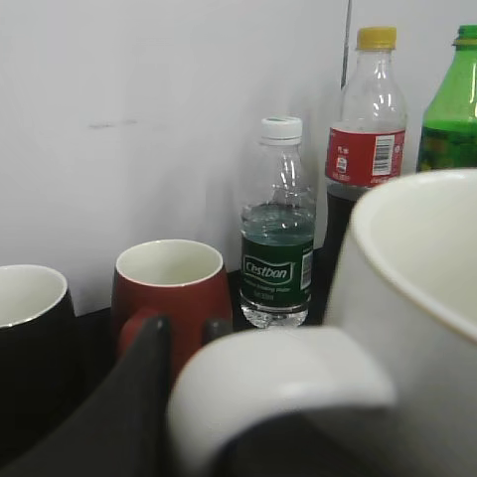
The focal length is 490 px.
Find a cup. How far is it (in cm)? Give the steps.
Position in the image: (168, 292)
Edge pixels: (111, 308), (231, 308)
Apparent size = 231 − 111 = 120 px
Actual size ≈ 7.5 cm
Distance = focal length × actual size ÷ apparent size = 490 × 7.5 ÷ 120 = 30.6 cm
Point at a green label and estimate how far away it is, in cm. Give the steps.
Position in the image: (276, 272)
Edge pixels: (242, 272), (310, 275)
Apparent size = √((310 − 242)² + (275 − 272)²) = 68 px
Actual size ≈ 4.9 cm
Distance = focal length × actual size ÷ apparent size = 490 × 4.9 ÷ 68 = 35.3 cm
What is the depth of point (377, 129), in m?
0.363
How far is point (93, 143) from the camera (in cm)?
36.7
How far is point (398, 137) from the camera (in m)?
0.366
